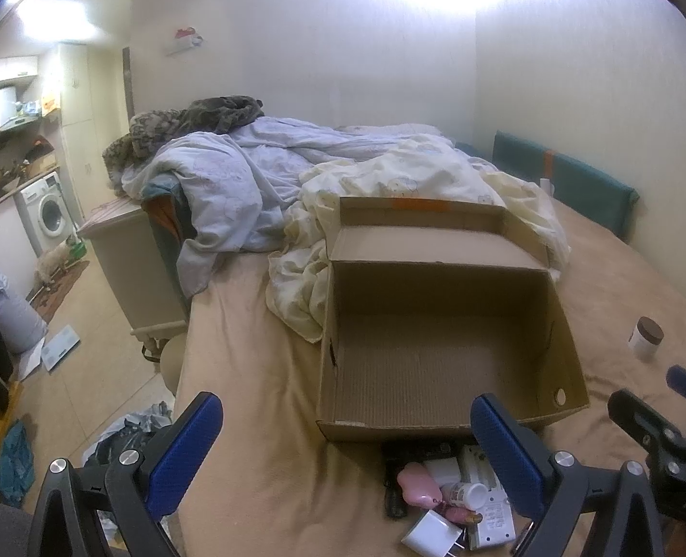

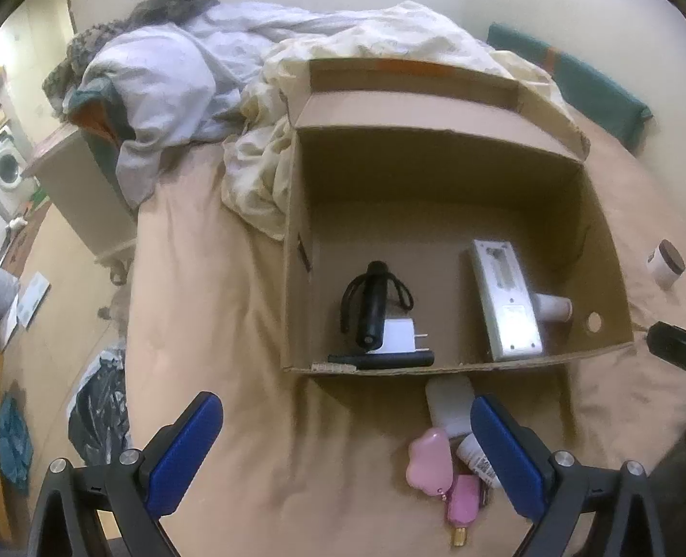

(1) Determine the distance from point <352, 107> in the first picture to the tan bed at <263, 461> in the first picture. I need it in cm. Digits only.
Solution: 174.9
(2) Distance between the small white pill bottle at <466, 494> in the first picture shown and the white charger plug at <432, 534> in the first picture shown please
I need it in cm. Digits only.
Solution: 4.9
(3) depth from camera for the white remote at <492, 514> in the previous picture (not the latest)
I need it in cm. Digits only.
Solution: 18.7
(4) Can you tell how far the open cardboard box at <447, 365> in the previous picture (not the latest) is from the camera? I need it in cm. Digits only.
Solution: 35.3
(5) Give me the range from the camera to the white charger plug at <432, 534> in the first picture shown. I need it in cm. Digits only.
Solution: 17.9
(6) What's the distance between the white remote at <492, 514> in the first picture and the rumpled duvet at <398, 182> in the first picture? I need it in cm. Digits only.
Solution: 51.2
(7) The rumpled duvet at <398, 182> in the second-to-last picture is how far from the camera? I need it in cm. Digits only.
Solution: 51.1
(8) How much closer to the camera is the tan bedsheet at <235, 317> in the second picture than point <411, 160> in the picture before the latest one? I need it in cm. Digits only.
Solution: 28.4
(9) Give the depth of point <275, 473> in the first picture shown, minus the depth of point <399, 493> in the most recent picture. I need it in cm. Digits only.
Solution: 7.7
